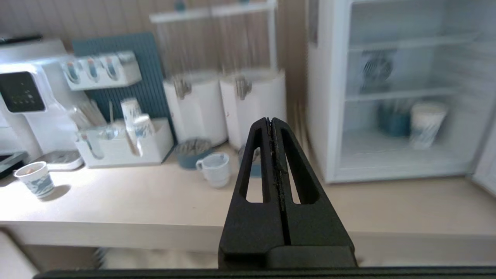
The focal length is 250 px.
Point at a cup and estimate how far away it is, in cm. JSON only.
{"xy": [212, 165], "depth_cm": 71.6}
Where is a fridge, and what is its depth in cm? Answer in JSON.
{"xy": [412, 45], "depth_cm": 65.9}
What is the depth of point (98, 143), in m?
0.815
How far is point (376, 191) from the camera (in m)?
0.621
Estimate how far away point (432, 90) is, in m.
0.646
